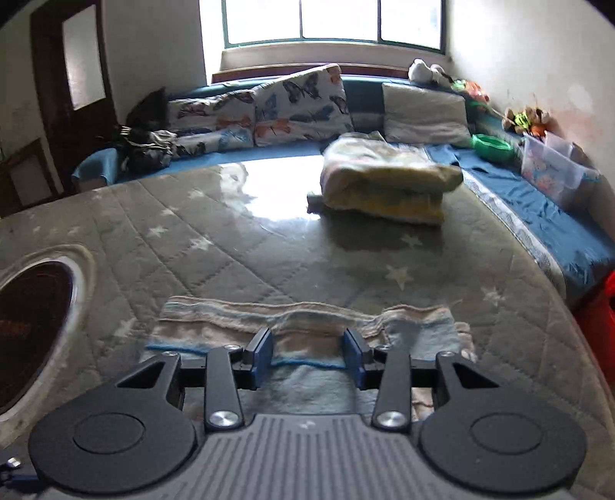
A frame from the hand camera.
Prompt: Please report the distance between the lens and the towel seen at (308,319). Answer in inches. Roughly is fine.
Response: 6 inches

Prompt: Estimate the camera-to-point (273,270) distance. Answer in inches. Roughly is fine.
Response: 10 inches

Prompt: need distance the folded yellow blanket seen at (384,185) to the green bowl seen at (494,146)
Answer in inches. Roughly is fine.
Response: 59 inches

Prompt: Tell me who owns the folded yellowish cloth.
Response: Can't tell from the photo.

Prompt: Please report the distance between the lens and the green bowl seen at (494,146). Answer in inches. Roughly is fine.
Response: 49 inches

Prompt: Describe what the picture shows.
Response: A black two-fingered gripper is over a crumpled striped cloth on a grey quilted surface with star shapes, with a folded yellowish cloth farther back and a blue cushioned bench with pillows and toys beneath a window.

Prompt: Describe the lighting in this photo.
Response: Daylight comes in through the window at the back, leaving a bright glare on the far part of the quilted surface.

